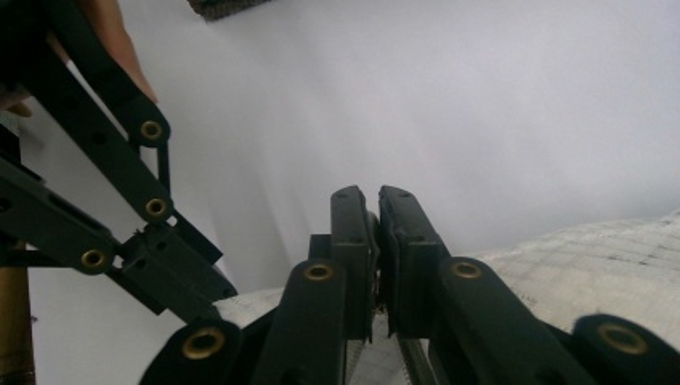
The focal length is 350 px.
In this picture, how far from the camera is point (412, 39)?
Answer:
197 mm
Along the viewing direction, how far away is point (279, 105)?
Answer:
190 mm
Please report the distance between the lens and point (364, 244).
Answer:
75 mm
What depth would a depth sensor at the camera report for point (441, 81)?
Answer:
187 mm
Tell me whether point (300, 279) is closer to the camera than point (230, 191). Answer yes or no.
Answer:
yes
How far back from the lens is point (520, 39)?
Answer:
192 mm
